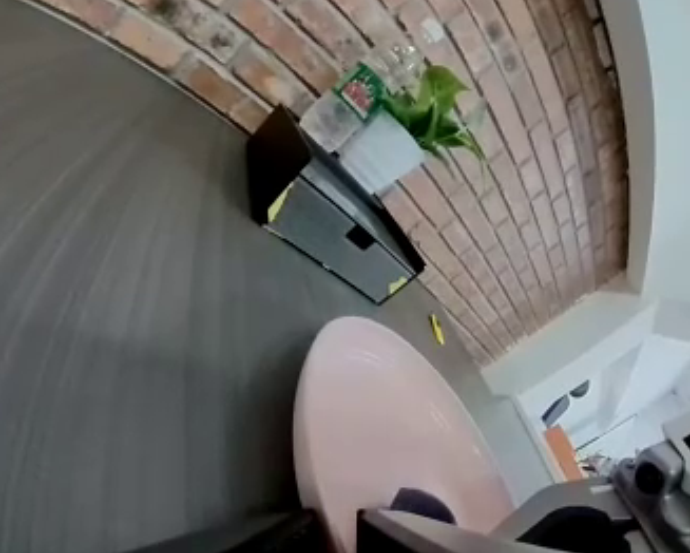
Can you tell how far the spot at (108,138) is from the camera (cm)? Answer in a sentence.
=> Seen from the camera, the spot at (108,138) lies at a depth of 20.7 cm.
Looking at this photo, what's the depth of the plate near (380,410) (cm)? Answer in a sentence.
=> The plate near (380,410) is at a depth of 20.3 cm.
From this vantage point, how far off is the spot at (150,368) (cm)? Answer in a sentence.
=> Seen from the camera, the spot at (150,368) lies at a depth of 11.3 cm.
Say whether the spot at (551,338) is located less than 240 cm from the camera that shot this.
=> Yes.
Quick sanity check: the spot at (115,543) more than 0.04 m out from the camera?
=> Yes.
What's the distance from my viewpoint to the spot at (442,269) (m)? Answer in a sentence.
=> Measured from the camera, the spot at (442,269) is 0.860 m away.
